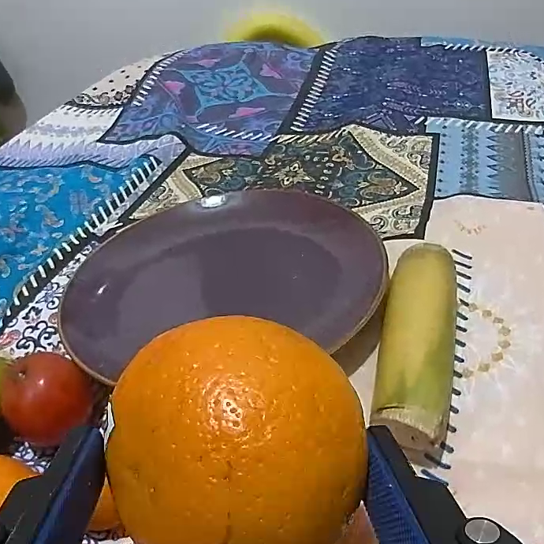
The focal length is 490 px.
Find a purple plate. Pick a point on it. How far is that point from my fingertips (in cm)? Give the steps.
Where the fingertips would meet: pixel (229, 450), depth ~ 12.9 cm
Purple plate: pixel (114, 298), depth ~ 30.0 cm
Ahead = object depth - fingertip depth = 30.0 - 12.9 = 17.1 cm
Right of the fingertips ~ -7.0 cm
Down from the fingertips ~ -4.7 cm
Straight-line distance = sqrt(ahead**2 + right**2 + down**2) = sqrt(17.1**2 + (-7.0)**2 + (-4.7)**2) = 19.1 cm
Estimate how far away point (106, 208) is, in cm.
39.7
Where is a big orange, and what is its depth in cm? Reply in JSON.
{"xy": [236, 452], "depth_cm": 9.5}
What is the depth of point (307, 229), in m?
0.313
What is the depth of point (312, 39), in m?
1.180
